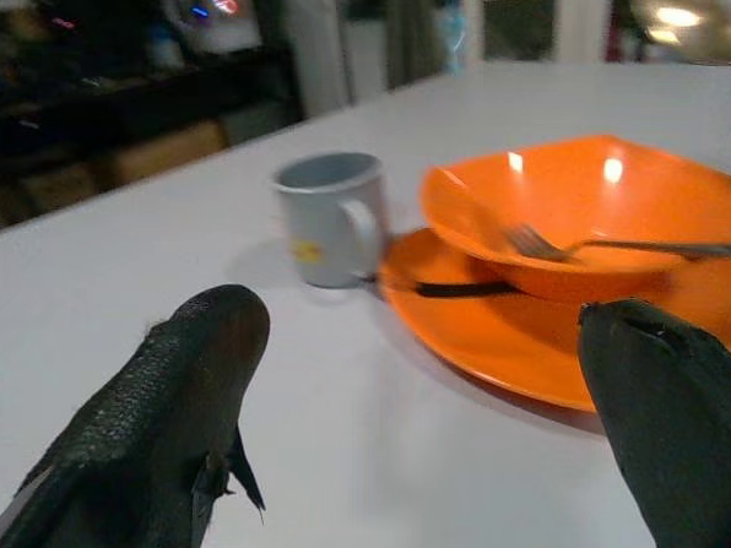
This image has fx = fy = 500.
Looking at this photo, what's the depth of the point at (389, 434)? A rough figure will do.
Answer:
~10 in
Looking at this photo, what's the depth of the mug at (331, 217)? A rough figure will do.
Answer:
~13 in
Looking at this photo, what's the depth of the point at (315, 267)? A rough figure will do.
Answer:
~14 in
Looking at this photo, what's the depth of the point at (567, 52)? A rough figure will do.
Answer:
~46 in
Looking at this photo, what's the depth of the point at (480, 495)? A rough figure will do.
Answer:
~8 in
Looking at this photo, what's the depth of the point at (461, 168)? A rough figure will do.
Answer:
~14 in
